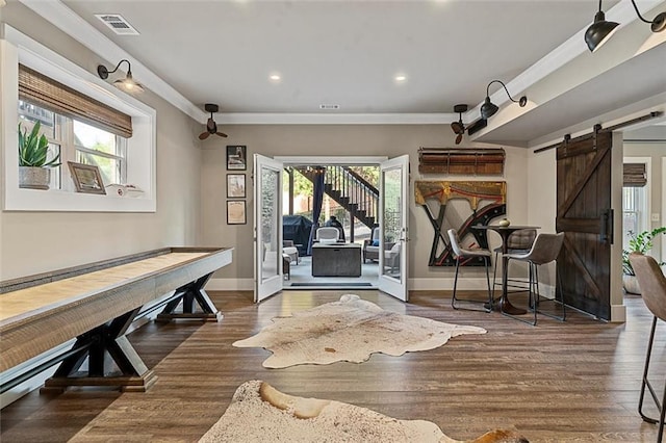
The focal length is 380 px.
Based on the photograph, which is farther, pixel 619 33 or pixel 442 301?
pixel 442 301

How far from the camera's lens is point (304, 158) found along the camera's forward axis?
5.86 metres

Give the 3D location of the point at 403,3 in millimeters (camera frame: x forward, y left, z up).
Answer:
(2734, -511, 1586)

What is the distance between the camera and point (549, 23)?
2.99 m

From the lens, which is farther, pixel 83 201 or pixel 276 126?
pixel 276 126

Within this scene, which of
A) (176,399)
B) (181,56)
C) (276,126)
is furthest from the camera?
(276,126)

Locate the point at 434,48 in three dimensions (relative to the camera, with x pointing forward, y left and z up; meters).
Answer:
(3.45, -0.93, 1.59)

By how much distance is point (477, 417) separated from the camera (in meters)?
2.20

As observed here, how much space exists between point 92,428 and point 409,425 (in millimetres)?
1777

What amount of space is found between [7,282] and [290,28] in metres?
2.66

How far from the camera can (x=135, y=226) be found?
3.91 metres

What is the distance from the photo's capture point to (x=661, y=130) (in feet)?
19.3

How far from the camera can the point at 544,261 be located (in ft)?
13.9

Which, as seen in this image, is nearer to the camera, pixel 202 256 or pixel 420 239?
pixel 202 256

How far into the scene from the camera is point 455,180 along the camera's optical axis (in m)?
5.86

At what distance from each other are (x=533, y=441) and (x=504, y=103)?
396 cm

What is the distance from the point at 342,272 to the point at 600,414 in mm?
5329

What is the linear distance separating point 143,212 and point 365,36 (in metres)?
2.89

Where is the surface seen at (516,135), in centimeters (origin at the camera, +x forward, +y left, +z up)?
(547, -267, 125)

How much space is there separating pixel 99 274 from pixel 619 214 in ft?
16.7

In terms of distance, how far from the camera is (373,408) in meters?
2.30

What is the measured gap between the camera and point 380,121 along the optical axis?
229 inches

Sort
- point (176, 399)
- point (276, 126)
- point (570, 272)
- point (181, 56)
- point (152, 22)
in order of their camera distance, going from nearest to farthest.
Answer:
point (176, 399)
point (152, 22)
point (181, 56)
point (570, 272)
point (276, 126)
